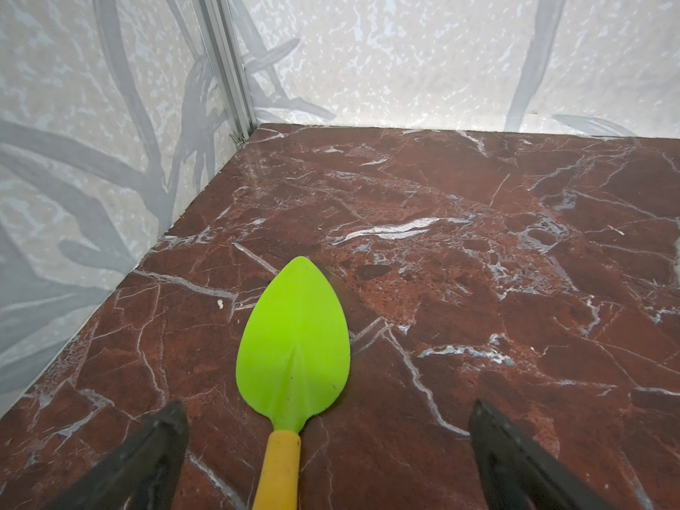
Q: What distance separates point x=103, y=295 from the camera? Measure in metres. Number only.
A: 0.285
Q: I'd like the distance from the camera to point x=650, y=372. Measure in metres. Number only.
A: 0.171
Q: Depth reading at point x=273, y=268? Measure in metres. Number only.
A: 0.238
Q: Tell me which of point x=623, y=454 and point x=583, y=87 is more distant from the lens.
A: point x=583, y=87
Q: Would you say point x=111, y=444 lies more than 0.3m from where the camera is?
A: no
